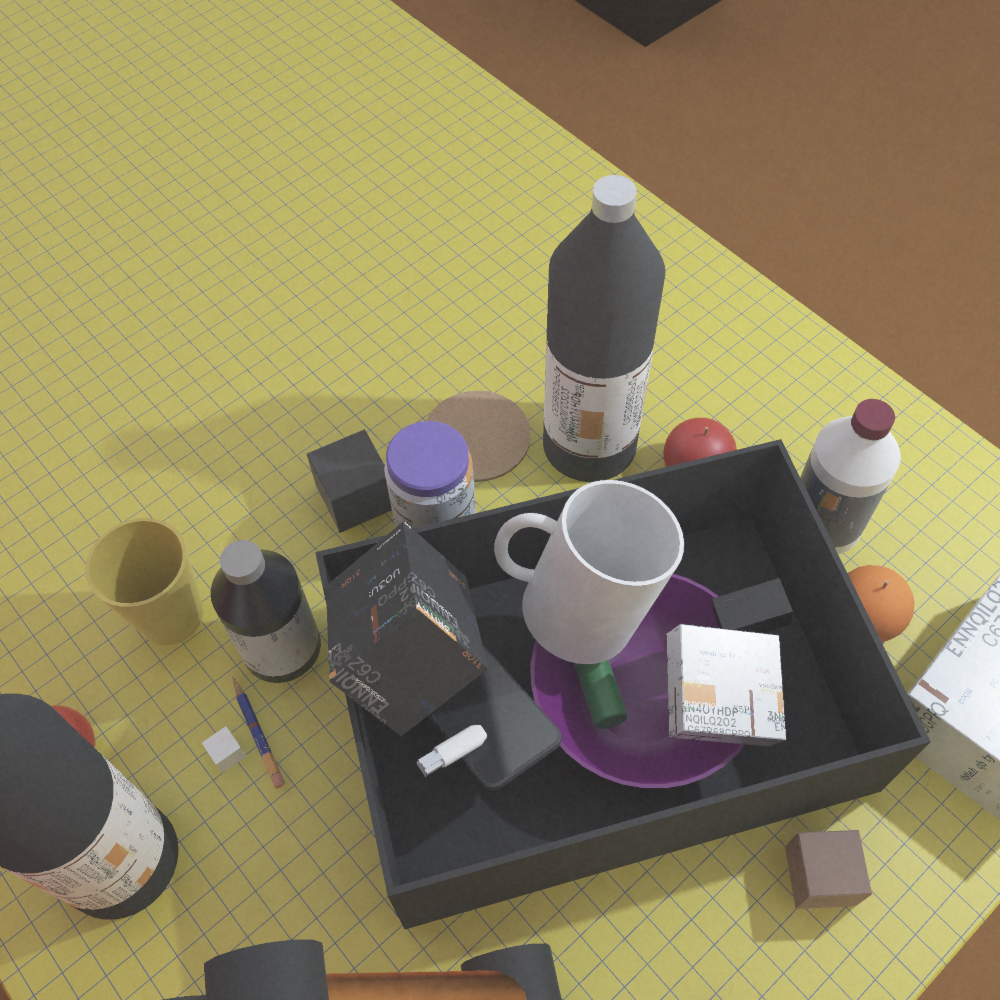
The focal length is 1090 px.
- how far away is point <458, 853> from the camera in this shot
(Unit: inches)
- Approximately 32.4 inches.
- Is point <573, 367> or the coaster at pixel <487, 430> the nearer one?
- Point <573, 367> is closer to the camera.
- Estimate the camera's range to the bottle at pixel <600, 336>. (Unit: inches)
- Estimated at 32.2 inches.
- Which is the closer of the two, point <748, 646> or point <231, 222>?
- point <748, 646>
- Give the depth of the block at pixel <827, 869> relative to the camera. (Unit: inches)
- 30.4 inches.
- What depth does the camera see point <128, 381> at, in inches?
- It's roughly 41.9 inches from the lens.
- Give me the range from the camera to point <396, 742>. (Unit: inches)
- Roughly 34.2 inches from the viewpoint.
